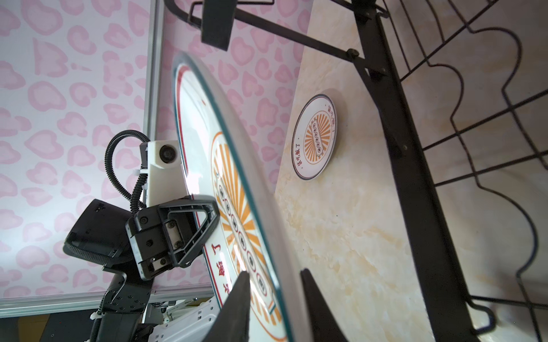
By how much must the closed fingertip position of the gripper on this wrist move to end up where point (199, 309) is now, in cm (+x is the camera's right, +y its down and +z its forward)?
(-15.7, 22.5, 31.5)

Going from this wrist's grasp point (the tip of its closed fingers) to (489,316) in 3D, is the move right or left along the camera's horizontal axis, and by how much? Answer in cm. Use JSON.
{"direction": "right", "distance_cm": 18.2}

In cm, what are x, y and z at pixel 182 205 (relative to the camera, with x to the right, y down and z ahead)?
(-9.3, 3.2, 19.9)

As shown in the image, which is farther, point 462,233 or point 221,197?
point 462,233

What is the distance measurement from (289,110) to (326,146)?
0.33 m

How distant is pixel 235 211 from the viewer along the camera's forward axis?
0.444 feet

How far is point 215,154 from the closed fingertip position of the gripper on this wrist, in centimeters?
8.4

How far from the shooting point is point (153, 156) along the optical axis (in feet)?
0.73

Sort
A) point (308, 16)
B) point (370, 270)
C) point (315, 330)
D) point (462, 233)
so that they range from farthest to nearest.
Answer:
point (308, 16), point (370, 270), point (462, 233), point (315, 330)

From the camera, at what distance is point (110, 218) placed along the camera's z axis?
0.802 ft

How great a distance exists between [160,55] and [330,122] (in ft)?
1.51

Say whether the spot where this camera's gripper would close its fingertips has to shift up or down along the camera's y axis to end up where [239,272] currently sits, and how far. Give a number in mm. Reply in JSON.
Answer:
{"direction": "down", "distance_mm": 26}

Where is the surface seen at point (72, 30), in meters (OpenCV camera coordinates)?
(-0.483, -0.320, 0.462)

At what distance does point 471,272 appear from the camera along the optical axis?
0.18 metres

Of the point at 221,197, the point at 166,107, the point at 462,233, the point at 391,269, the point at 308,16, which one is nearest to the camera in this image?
the point at 221,197

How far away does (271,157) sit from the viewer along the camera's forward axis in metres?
0.71

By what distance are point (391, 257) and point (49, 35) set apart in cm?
82.1

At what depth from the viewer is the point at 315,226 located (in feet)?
1.34

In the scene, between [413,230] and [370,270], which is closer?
[413,230]

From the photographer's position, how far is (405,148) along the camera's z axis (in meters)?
0.19

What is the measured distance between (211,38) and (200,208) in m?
0.14

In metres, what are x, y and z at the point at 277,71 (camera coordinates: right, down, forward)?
(0.019, -0.312, 0.634)

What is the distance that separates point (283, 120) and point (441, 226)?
565 mm

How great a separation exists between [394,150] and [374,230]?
0.445 feet

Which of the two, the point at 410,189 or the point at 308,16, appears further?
the point at 308,16

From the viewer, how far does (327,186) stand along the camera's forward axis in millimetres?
388

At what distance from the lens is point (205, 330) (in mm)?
382
